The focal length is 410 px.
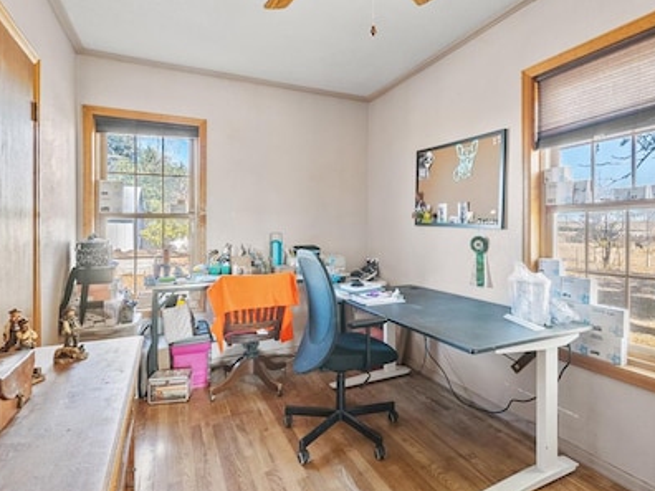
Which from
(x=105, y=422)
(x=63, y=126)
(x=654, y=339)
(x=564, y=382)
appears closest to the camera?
(x=105, y=422)

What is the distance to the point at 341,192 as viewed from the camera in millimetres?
4160

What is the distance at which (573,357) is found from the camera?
2017 millimetres

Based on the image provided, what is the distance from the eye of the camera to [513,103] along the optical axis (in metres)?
2.44

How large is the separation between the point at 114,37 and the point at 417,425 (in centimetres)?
333

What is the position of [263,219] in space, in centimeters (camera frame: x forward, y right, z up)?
(390, -55, 24)

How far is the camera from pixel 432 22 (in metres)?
2.64

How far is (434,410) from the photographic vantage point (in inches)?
105

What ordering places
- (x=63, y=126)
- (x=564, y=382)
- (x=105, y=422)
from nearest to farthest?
(x=105, y=422)
(x=564, y=382)
(x=63, y=126)

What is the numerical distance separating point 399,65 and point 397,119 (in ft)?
1.62

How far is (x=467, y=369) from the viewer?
280 centimetres

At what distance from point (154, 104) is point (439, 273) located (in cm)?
267

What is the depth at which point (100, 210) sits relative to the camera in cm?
349

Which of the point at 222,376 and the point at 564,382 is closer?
the point at 564,382

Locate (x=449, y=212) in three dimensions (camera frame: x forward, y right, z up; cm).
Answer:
(301, 94, 25)

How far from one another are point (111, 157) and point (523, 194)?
10.4 feet

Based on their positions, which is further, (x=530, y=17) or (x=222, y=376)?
(x=222, y=376)

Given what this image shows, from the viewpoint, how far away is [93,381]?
1152mm

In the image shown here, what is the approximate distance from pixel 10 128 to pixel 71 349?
1239 mm

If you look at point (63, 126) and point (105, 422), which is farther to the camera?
point (63, 126)

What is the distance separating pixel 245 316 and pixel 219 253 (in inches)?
32.9

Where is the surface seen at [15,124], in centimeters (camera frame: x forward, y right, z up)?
(207, -140, 54)

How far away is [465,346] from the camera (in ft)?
5.29
